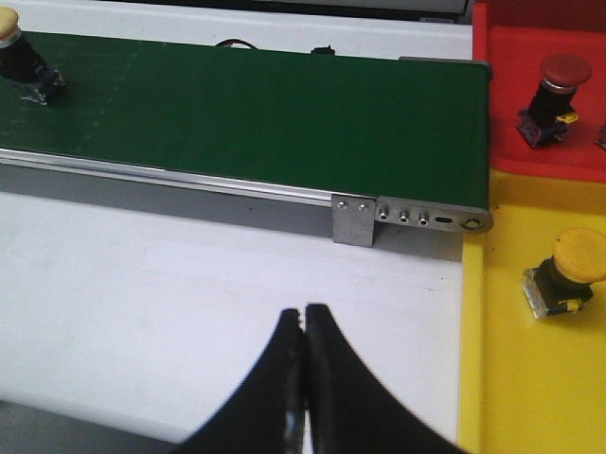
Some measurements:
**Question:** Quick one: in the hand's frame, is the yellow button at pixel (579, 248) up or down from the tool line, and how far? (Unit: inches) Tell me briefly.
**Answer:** It's 2.0 inches down in the gripper's frame.

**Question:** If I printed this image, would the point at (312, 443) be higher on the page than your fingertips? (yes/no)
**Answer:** No.

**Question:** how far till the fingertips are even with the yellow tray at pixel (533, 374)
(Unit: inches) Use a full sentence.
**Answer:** The approach-axis offset between the TCP and the yellow tray at pixel (533, 374) is 6.7 inches.

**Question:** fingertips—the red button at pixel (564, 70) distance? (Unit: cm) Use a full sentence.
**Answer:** The distance separating the red button at pixel (564, 70) from the fingertips is 36.4 centimeters.

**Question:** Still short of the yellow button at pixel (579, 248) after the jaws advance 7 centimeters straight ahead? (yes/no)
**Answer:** Yes

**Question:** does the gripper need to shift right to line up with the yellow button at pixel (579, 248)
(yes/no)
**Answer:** Yes

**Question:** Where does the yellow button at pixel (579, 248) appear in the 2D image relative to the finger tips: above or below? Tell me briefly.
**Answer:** In the 2D image, the yellow button at pixel (579, 248) is above the finger tips.

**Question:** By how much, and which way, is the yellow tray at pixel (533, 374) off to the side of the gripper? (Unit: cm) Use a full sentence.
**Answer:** The side-to-side move that centers the gripper on the yellow tray at pixel (533, 374) is 15.7 centimeters right.

